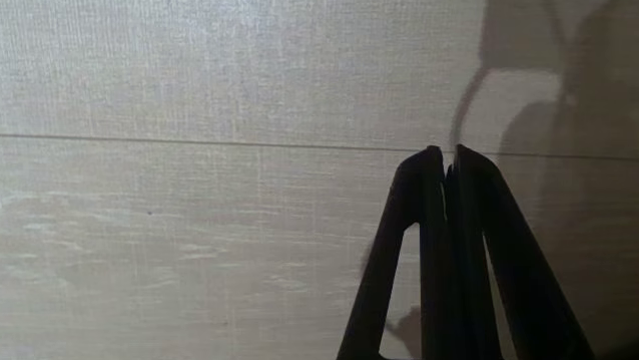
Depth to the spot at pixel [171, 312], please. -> approx. 51.1 centimeters
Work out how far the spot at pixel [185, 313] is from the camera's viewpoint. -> approx. 50.9 centimeters
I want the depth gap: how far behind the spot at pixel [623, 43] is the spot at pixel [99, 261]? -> approx. 10.3 centimeters
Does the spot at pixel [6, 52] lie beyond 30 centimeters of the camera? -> yes
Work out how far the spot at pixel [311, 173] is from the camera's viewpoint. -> approx. 45.3 centimeters
